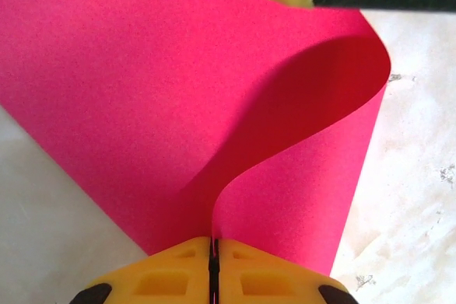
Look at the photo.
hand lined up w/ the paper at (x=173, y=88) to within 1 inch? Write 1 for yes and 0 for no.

0

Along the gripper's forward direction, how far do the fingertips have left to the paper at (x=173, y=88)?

1.4 centimeters

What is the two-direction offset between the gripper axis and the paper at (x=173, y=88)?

left 1.2 centimeters; up 4.8 centimeters

